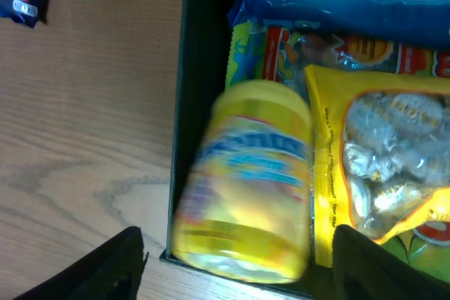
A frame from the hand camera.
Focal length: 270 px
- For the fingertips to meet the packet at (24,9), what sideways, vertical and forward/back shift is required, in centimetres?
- The TCP reaches the packet at (24,9) after a tool-frame translation of 16.7 cm to the left, 8.2 cm up and 16.7 cm forward.
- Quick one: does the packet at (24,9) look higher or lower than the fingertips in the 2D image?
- In the 2D image, the packet at (24,9) appears higher than the fingertips.
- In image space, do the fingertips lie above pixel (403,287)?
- Yes.
